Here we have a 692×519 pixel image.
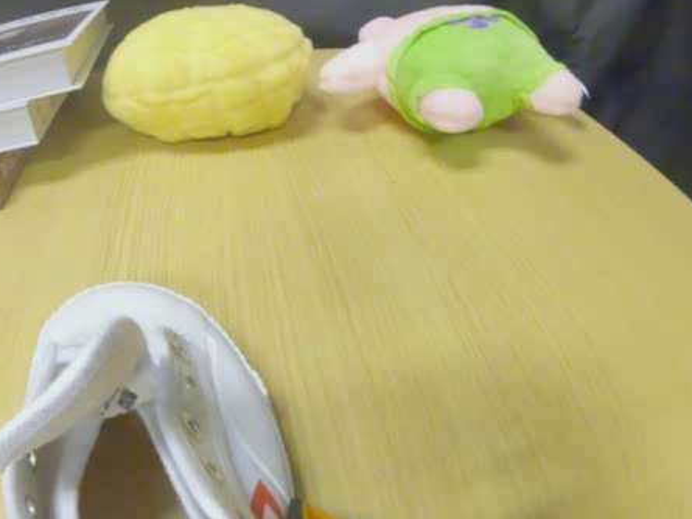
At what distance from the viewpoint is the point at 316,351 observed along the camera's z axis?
0.737 ft

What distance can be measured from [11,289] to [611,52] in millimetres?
876

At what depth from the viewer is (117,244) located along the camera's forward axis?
11.22 inches

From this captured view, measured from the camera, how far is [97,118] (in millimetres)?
440

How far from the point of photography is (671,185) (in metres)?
0.371

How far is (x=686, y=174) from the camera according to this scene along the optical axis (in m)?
0.737

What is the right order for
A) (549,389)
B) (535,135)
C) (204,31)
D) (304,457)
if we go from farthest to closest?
(535,135) > (204,31) > (549,389) > (304,457)

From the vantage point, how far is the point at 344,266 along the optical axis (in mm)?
273

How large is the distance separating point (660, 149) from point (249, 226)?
2.644 ft

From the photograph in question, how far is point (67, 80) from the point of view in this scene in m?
0.303

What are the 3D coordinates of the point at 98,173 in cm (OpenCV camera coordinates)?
(-18.6, -8.1, 35.5)

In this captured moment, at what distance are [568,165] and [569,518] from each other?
310 millimetres

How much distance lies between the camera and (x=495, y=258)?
0.283 meters

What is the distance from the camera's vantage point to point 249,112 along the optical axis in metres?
0.364

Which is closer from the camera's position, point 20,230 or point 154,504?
point 154,504

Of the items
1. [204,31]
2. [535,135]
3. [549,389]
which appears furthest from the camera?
[535,135]

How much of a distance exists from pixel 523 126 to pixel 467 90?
0.369 ft

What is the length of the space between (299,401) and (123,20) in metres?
0.724

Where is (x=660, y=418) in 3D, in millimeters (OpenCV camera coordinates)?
(151, 79, 197)

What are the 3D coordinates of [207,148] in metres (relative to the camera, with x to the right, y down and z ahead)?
(-0.106, -0.102, 0.382)

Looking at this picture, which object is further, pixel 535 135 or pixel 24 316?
pixel 535 135

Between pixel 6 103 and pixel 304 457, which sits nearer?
pixel 304 457

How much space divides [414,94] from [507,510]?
1.006 feet
